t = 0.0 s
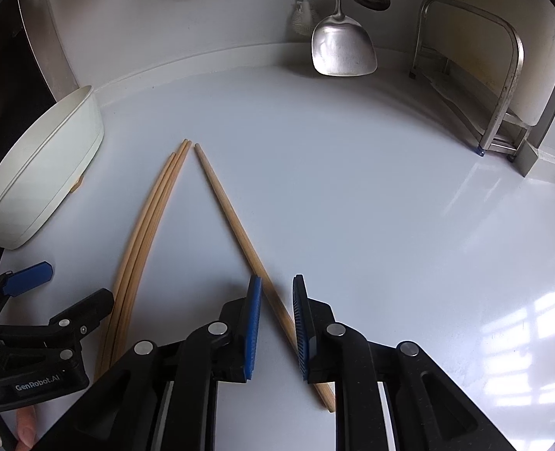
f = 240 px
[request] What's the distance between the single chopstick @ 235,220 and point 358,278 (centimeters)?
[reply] Between the single chopstick @ 235,220 and point 358,278, the distance is 9.0 centimetres.
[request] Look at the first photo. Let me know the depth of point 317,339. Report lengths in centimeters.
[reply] The distance from the camera to point 317,339 is 7.5 centimetres.
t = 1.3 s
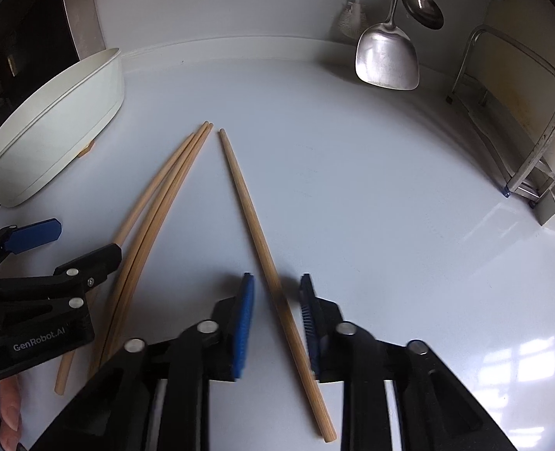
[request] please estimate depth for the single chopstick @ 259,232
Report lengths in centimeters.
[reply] The single chopstick @ 259,232 sits 14.5 centimetres from the camera.
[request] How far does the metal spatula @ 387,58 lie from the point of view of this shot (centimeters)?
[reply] The metal spatula @ 387,58 lies at roughly 22.7 centimetres from the camera.
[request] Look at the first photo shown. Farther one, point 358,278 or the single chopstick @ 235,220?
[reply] Of point 358,278 and the single chopstick @ 235,220, the one farther from the camera is the single chopstick @ 235,220.
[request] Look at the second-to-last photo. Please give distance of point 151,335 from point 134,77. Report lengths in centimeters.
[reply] The estimated distance from point 134,77 to point 151,335 is 45.4 centimetres.
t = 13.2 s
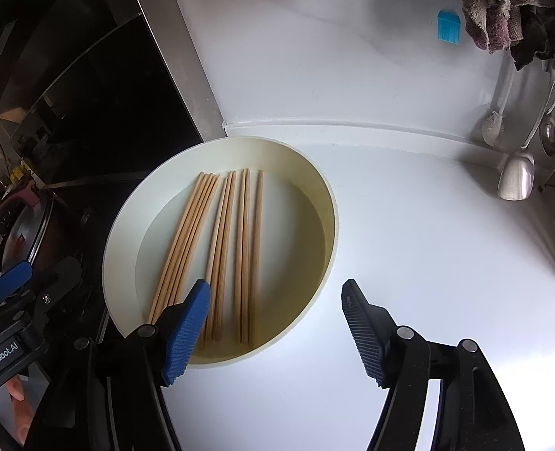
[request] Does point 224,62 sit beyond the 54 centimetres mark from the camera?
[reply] no
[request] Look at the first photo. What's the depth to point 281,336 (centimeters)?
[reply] Relative to the camera, point 281,336 sits at a depth of 12.1 centimetres.
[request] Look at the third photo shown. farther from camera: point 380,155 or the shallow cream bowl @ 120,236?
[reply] Between point 380,155 and the shallow cream bowl @ 120,236, the greater distance from the camera belongs to point 380,155.
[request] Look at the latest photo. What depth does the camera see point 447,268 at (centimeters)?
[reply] Point 447,268 is at a depth of 24.2 centimetres.
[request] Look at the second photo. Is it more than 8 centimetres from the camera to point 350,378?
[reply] no
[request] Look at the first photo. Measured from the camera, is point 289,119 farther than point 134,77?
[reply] no
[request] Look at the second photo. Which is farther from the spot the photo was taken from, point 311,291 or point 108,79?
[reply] Ranking point 311,291 and point 108,79 by depth, the farther comes out as point 108,79.
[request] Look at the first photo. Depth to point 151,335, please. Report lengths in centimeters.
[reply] Looking through the camera, point 151,335 is about 12.3 centimetres away.
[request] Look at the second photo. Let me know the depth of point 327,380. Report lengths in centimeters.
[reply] The depth of point 327,380 is 7.2 centimetres.
